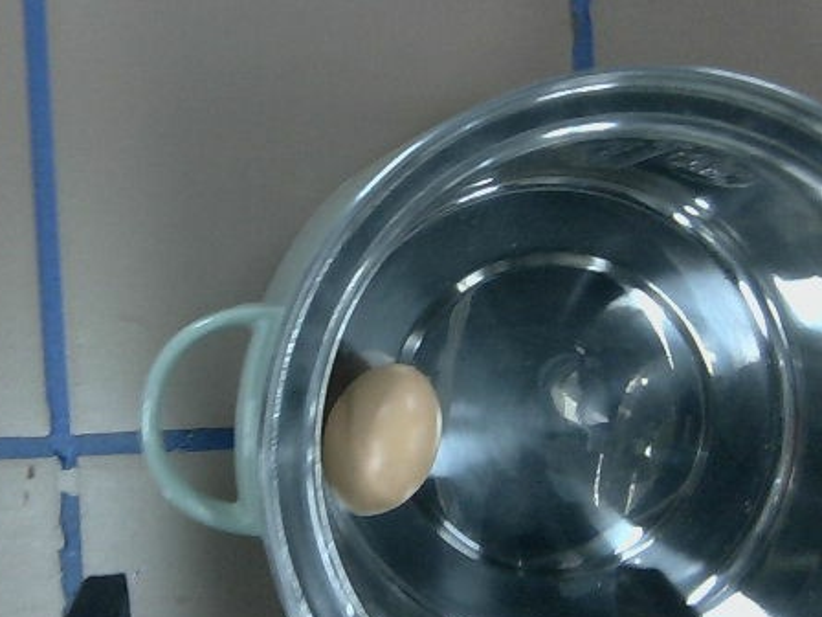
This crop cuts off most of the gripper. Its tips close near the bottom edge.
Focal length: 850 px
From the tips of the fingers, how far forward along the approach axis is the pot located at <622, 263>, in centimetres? 20.0
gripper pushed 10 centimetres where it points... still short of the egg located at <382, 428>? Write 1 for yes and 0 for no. 1
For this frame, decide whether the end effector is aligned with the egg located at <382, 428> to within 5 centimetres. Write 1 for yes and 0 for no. 1
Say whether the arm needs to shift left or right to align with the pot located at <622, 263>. right
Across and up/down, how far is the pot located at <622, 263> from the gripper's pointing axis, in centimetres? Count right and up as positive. [12.0, 4.8]
